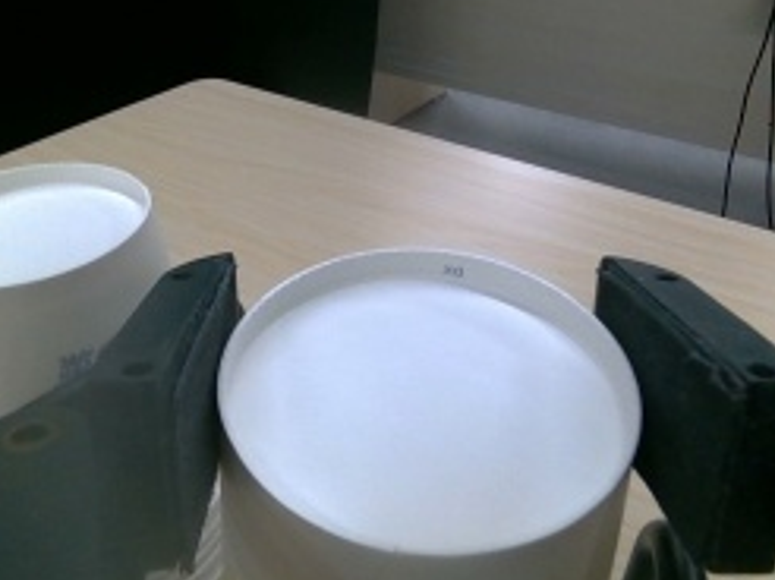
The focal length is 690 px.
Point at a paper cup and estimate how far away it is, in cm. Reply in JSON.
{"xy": [426, 392], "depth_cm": 8.4}
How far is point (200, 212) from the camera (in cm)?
43.3
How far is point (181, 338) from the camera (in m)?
0.077
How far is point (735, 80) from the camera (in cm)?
133.5
